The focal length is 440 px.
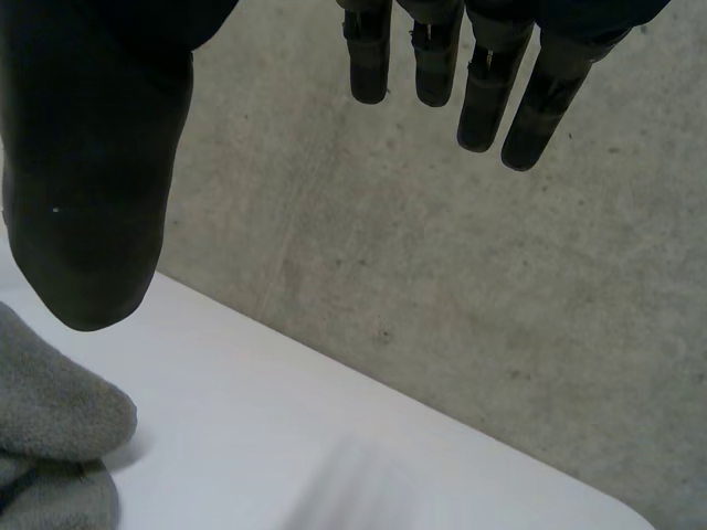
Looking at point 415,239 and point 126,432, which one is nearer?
point 126,432

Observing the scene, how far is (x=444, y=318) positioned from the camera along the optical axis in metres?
0.66

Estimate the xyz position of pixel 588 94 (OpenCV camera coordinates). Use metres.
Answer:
(0.318, -0.223, 0.575)

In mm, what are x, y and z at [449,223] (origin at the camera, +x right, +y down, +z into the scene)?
(147, -56, 644)

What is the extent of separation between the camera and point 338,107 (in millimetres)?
673

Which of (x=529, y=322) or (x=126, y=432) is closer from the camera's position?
(x=126, y=432)

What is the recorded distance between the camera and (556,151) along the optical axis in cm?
59.2

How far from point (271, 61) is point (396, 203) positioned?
1.007ft

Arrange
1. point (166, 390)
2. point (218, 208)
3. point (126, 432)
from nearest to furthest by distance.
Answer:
point (126, 432), point (166, 390), point (218, 208)

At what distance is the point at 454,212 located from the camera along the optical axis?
64.0cm

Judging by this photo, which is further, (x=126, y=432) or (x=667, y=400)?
(x=667, y=400)

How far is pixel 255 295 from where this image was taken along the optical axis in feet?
2.46

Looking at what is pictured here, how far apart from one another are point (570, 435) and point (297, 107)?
64.5cm

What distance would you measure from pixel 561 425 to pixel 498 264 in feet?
0.83

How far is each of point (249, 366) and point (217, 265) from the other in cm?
21.7

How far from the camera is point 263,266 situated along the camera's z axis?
0.74 metres

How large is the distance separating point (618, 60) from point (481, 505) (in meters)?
0.60

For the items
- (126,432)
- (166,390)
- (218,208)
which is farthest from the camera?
(218,208)

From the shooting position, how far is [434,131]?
636 mm

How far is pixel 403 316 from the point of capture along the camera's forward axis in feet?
2.23

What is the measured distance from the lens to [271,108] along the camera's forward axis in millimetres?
705

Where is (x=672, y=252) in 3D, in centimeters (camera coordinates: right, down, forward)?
(42.4, -1.2, 56.6)

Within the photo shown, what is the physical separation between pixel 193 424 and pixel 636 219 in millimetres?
618
